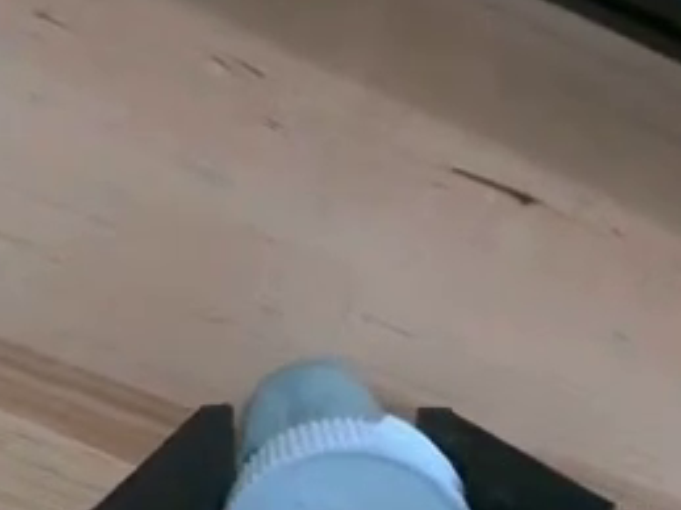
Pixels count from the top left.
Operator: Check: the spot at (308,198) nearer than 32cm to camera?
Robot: Yes.
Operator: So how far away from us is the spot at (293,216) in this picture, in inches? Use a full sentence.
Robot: The distance from the camera to the spot at (293,216) is 5.5in.
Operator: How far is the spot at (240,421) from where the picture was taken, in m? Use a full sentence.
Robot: The spot at (240,421) lies at roughly 0.137m from the camera.
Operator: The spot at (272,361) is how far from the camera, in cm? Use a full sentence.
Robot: The spot at (272,361) is at a depth of 13.9cm.
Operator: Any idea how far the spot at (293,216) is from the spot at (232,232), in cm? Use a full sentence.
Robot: A string stretched from the spot at (293,216) to the spot at (232,232) would measure 1.0cm.
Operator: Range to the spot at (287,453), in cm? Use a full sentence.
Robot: The spot at (287,453) lies at roughly 8.0cm from the camera.
